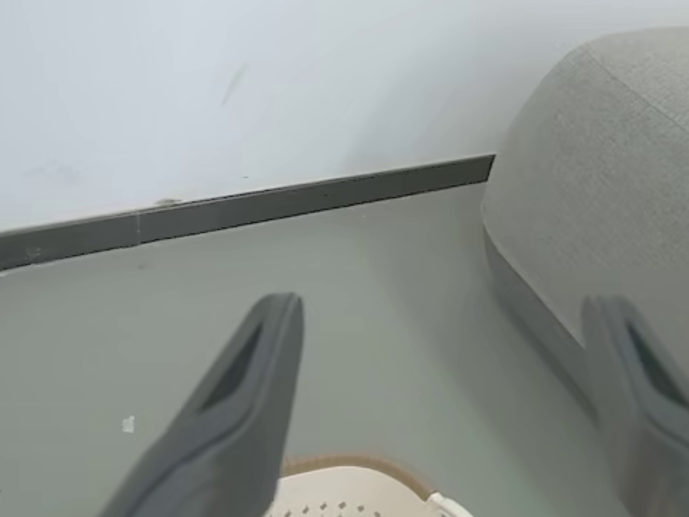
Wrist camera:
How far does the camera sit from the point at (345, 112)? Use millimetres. 825 mm.
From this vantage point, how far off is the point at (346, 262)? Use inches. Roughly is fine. Around 33 in.
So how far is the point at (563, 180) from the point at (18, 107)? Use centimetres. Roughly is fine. Just about 49 cm.
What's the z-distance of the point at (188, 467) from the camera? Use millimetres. The camera is 79 mm from the point at (188, 467).
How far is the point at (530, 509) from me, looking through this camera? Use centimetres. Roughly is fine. The depth is 64 cm.
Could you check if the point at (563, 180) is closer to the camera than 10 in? no
